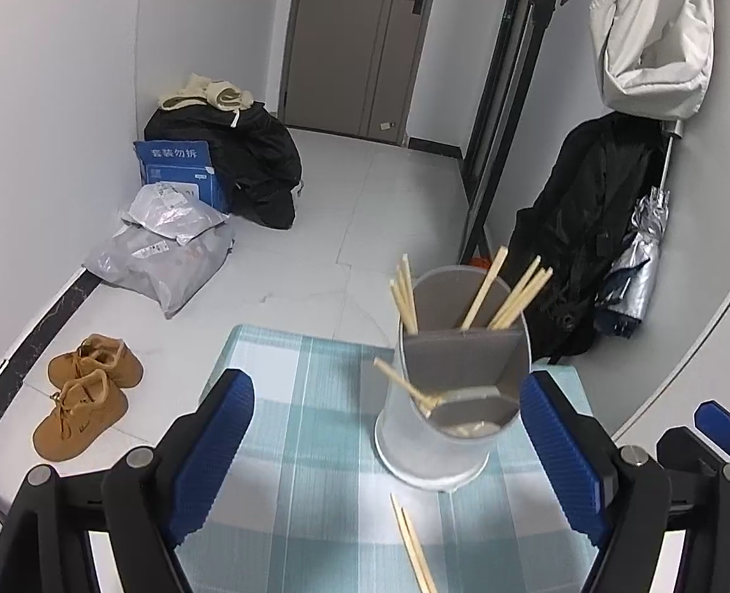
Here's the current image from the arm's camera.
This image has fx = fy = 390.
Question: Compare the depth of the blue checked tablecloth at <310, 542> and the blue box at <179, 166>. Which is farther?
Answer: blue box

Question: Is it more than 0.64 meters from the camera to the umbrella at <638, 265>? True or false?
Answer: false

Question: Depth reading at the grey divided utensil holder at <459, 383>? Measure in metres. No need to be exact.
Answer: 0.32

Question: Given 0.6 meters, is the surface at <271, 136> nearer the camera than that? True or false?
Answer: false

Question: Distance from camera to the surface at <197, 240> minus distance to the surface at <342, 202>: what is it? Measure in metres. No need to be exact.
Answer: -0.59

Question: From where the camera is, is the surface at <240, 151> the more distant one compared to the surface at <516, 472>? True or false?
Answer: true

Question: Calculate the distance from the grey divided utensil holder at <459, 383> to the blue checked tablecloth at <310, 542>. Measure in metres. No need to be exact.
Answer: 0.19

